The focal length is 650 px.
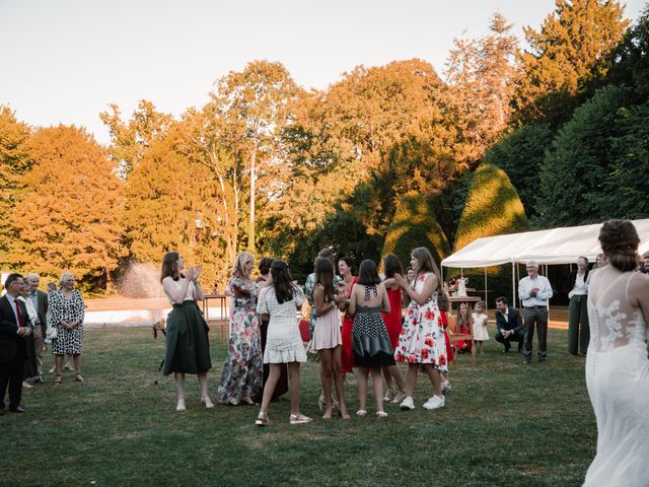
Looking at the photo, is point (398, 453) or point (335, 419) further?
point (335, 419)

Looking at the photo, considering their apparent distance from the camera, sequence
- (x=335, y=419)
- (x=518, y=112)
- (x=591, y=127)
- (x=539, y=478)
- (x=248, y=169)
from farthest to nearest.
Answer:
(x=248, y=169) > (x=518, y=112) > (x=591, y=127) > (x=335, y=419) > (x=539, y=478)

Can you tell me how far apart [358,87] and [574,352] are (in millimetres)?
36220

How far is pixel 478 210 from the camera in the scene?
2972cm

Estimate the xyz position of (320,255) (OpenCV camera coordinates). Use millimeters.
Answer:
(-46, 151, 8453)

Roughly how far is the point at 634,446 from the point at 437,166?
3622 cm

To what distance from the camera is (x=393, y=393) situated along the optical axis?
9.23 metres

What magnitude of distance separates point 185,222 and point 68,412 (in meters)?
40.7

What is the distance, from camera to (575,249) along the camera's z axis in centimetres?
1956

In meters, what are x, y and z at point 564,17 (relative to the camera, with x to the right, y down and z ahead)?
(14.61, -13.74, 39.66)

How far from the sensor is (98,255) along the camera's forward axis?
47.5m

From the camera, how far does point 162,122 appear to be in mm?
55281

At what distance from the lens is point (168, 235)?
4838 centimetres

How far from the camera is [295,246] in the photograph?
45.4m

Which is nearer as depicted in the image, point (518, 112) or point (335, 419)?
point (335, 419)

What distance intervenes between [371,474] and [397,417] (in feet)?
7.81

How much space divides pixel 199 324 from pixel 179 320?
0.98 feet

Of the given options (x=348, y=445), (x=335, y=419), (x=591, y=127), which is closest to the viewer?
(x=348, y=445)

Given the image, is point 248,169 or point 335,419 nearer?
point 335,419

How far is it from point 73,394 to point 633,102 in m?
27.9

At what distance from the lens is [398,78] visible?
47.5 meters

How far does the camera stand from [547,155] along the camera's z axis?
31.3 m

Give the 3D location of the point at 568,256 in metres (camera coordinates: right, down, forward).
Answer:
(7.22, 0.38, 19.27)
